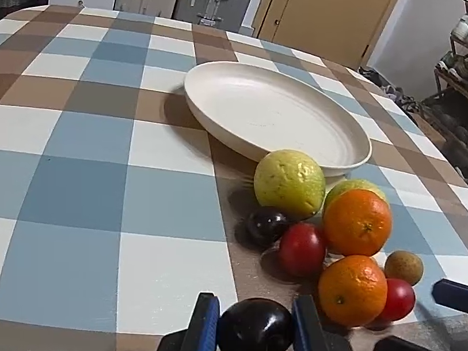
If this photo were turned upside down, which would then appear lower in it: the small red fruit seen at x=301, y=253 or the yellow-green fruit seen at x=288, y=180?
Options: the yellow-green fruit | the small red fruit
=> the yellow-green fruit
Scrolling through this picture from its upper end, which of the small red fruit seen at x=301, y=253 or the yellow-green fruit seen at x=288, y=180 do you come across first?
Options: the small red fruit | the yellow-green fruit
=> the yellow-green fruit
